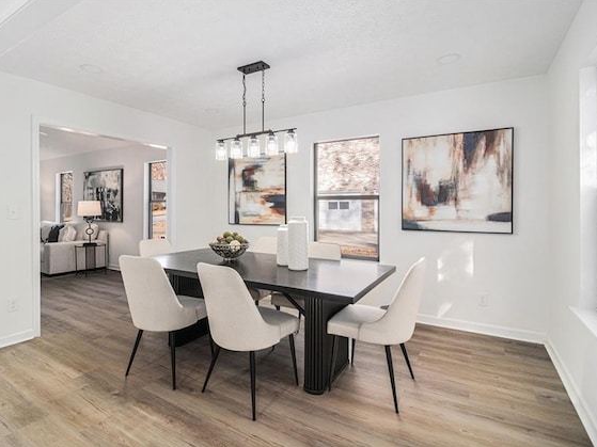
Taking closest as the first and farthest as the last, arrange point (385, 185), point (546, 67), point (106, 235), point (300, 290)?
1. point (300, 290)
2. point (546, 67)
3. point (385, 185)
4. point (106, 235)

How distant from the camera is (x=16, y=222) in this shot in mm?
3047

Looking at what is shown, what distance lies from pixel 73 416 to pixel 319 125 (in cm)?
365

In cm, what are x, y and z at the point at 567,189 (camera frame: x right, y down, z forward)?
(187, -24, 243)

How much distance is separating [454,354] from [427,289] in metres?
0.86

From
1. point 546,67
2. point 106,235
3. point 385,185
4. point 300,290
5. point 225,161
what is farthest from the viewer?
point 106,235

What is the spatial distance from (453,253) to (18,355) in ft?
13.3

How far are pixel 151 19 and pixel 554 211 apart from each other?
3.34m

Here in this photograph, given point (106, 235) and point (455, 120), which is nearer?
point (455, 120)

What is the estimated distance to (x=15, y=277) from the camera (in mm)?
3051

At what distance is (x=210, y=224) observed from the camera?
17.1 ft

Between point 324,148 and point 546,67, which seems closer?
point 546,67

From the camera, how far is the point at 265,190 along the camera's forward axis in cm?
471

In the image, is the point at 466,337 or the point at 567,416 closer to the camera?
the point at 567,416

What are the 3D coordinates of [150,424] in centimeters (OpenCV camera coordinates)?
(-84, 113, 189)

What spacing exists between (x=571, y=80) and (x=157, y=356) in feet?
11.9

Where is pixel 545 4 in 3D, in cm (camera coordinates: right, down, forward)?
(147, -130, 208)

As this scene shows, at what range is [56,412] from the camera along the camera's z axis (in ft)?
6.50

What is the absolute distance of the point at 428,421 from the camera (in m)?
1.95

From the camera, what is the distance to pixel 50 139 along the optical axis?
6093 mm

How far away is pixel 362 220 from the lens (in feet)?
13.5

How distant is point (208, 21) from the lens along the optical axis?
2187mm

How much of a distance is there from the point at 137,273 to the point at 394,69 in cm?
265
